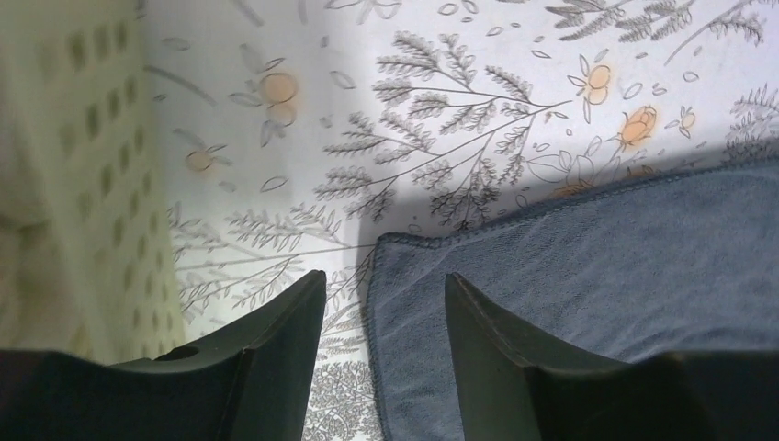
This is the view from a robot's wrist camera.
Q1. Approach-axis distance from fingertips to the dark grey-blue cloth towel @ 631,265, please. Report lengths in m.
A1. Around 0.059 m to go.

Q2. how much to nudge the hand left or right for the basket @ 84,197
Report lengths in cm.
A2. Close to 6.6 cm to the left.

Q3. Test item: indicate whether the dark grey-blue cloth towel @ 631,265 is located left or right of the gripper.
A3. Right, I think.

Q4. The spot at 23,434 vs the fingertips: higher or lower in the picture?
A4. The spot at 23,434 is lower in the picture.

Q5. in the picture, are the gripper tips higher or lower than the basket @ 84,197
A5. The gripper tips are lower in the picture.

